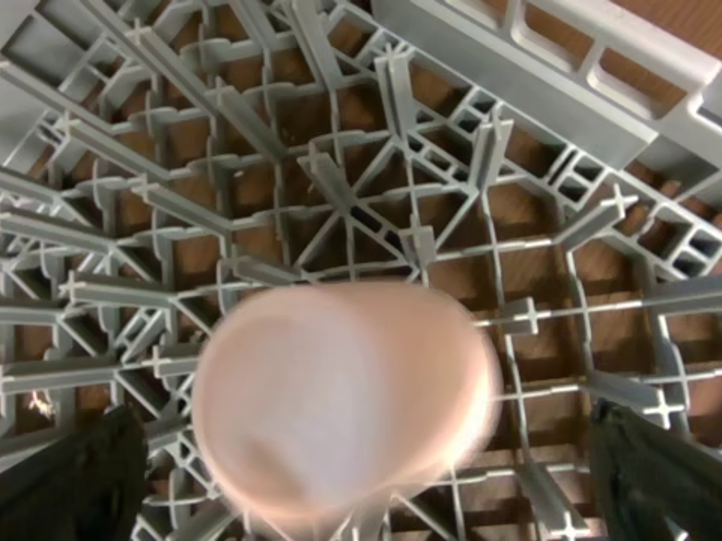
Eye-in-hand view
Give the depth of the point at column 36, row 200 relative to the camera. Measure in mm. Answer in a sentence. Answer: The distance from the camera to the point at column 36, row 200 is 297 mm.
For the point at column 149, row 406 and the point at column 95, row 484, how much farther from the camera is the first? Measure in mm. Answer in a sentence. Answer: The additional distance from the camera to the point at column 149, row 406, beyond the point at column 95, row 484, is 196 mm.
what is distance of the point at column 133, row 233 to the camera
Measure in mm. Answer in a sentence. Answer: From the viewpoint of this photo, the point at column 133, row 233 is 299 mm away.
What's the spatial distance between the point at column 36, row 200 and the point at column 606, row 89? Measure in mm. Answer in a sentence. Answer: The estimated distance from the point at column 606, row 89 to the point at column 36, row 200 is 321 mm.
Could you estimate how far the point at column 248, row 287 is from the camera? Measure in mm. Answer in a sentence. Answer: The camera sees the point at column 248, row 287 at a depth of 278 mm.
